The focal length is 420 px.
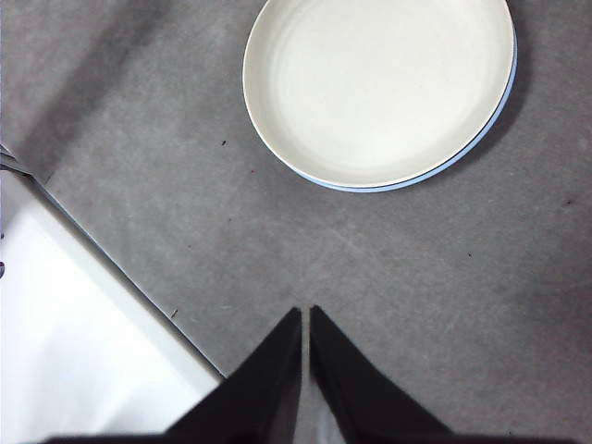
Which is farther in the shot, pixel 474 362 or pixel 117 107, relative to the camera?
pixel 117 107

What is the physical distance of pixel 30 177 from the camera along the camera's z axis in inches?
18.43

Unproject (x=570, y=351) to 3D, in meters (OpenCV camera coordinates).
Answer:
(0.167, 0.082, 0.262)

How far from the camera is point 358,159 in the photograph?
0.327 metres

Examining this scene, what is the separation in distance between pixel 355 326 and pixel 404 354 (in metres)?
0.039

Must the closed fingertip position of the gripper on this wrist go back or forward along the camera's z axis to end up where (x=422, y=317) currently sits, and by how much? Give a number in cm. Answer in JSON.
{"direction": "forward", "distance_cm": 17.3}

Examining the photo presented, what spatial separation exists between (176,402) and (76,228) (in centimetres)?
20.7

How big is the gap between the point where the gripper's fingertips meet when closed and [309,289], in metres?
0.207

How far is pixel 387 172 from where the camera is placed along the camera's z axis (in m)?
0.313

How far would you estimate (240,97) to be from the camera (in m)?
0.394

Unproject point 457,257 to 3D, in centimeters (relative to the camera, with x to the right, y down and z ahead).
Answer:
(10.9, 2.6, 29.6)

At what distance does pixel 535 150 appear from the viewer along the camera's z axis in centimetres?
29.4

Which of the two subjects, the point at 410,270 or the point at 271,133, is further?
the point at 271,133

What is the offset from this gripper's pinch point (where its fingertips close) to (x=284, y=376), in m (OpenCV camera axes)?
(-0.005, 0.002, -0.038)

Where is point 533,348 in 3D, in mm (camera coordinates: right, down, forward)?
(148, 82, 270)

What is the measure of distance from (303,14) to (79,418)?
0.412m

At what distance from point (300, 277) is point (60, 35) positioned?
427 millimetres

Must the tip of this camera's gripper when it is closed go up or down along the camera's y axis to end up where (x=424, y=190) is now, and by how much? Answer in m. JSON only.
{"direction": "up", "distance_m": 0.053}

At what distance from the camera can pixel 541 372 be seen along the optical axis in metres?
0.265

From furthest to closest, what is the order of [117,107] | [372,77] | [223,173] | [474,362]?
[117,107] > [223,173] > [372,77] > [474,362]

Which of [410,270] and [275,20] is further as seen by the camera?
[275,20]

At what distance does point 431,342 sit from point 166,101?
1.093 ft

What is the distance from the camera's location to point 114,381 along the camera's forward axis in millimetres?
365

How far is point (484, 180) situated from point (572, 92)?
8.5 centimetres

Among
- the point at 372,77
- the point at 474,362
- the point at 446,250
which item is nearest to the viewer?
the point at 474,362

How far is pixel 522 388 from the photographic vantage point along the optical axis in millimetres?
267

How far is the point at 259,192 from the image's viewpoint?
1.195 feet
